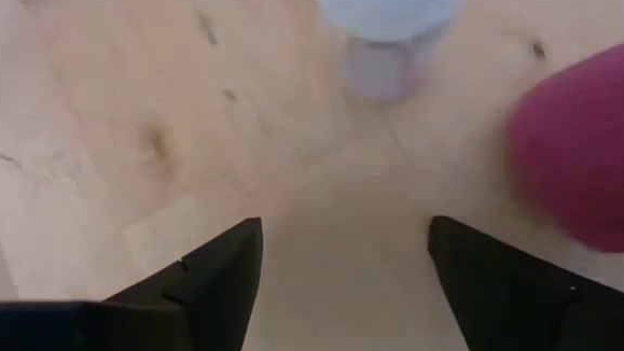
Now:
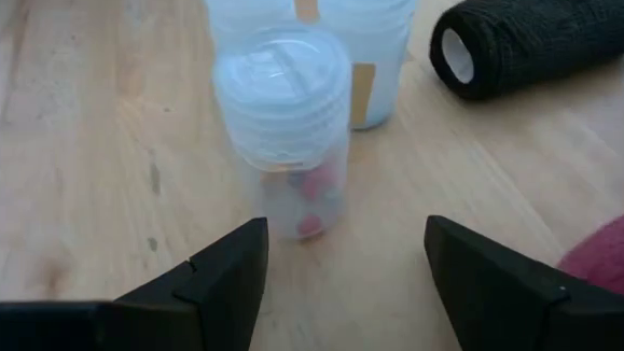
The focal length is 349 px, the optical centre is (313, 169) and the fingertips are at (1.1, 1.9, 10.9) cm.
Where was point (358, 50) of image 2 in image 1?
out of view
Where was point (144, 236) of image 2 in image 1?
[219, 89]
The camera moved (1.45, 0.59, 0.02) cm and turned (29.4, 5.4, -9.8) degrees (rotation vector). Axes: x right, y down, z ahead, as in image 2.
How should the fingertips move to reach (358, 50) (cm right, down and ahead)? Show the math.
Match in image 1: out of view, so can't triangulate
Depth by eye ≈ 11.9 cm
Right of the camera = (x - centre x) · depth / focal length = (358 - 313) · 11.9 / 349 = 1.5 cm
Down from the camera = (y - centre y) · depth / focal length = (50 - 169) · 11.9 / 349 = -4.1 cm
From the fingertips = (right, down, depth) - fingertips = (1.5, -4.1, 11.9) - (1.1, 1.9, 10.9) = (0.4, -6.0, 1.0) cm
If I closed now, would that point be between the fingertips? no
